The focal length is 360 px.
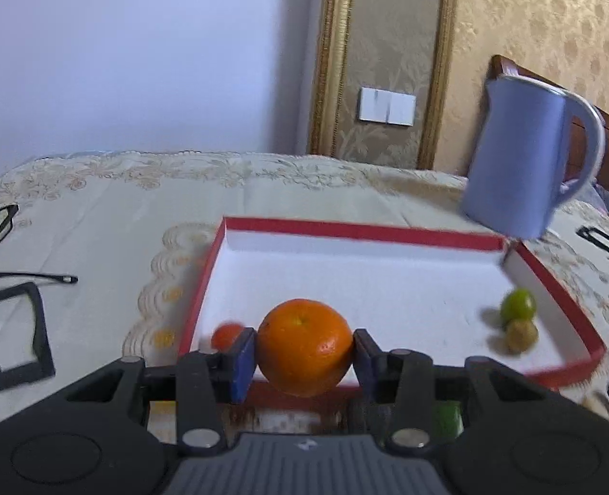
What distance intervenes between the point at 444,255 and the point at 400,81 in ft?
2.36

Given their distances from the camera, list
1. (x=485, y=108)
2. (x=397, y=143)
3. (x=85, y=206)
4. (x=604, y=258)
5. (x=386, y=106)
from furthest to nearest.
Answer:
(x=485, y=108)
(x=397, y=143)
(x=386, y=106)
(x=604, y=258)
(x=85, y=206)

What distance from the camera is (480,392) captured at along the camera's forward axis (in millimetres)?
72

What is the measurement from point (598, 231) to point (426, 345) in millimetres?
598

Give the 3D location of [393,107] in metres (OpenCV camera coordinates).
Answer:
(0.247, -0.388, 0.915)

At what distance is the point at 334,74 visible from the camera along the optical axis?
0.82 m

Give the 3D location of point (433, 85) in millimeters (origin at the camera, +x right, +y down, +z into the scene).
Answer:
(374, -472, 918)

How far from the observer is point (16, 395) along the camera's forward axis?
157 millimetres

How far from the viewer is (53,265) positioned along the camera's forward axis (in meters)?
0.28

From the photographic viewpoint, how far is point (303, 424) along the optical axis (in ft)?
0.61

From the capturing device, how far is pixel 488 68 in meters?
1.00

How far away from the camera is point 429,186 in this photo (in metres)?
0.61

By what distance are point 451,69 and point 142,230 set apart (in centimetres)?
102.9

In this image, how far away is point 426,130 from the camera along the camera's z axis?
38.64 inches

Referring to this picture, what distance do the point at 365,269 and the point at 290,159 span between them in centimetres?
36.8

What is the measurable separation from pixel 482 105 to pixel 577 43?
753mm

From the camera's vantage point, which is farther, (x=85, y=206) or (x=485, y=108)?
(x=485, y=108)

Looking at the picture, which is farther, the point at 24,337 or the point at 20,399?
the point at 24,337

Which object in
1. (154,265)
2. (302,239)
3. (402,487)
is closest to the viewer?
(402,487)

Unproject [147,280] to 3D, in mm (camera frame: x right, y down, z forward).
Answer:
(-136, 28, 288)

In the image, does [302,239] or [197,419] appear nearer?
[197,419]

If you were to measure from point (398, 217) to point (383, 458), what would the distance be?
43.0 cm

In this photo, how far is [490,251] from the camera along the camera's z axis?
1.185 feet
